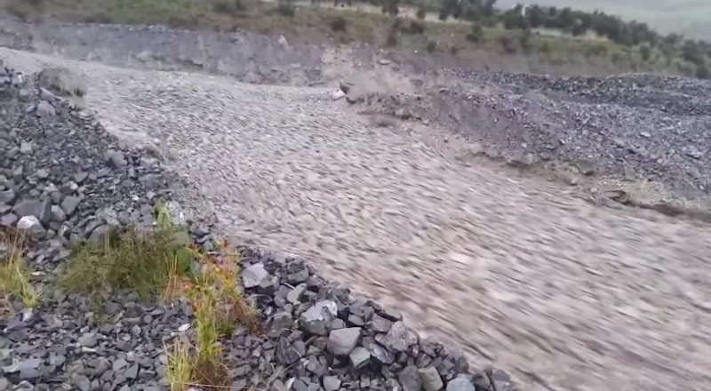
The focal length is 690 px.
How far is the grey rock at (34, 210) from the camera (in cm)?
595.3
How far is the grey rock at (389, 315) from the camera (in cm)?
478.5
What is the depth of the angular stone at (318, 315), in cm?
459.8
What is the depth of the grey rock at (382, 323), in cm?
460.9
